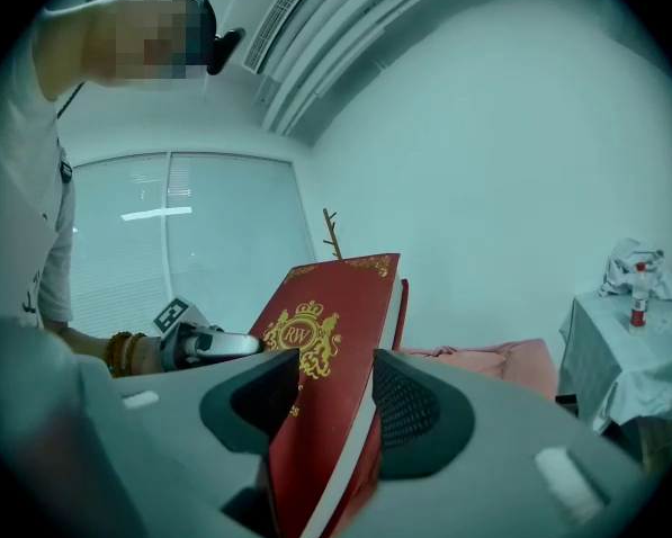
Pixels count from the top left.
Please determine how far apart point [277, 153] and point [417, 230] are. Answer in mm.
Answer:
1469 mm.
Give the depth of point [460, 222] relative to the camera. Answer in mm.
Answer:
848 mm.
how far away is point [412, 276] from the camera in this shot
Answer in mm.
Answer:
1133 mm.
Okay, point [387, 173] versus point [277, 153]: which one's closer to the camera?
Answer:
Point [387, 173].
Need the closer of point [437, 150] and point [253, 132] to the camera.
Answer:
Point [437, 150].
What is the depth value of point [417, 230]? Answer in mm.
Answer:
1058 mm.
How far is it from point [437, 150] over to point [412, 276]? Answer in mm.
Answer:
850 mm.
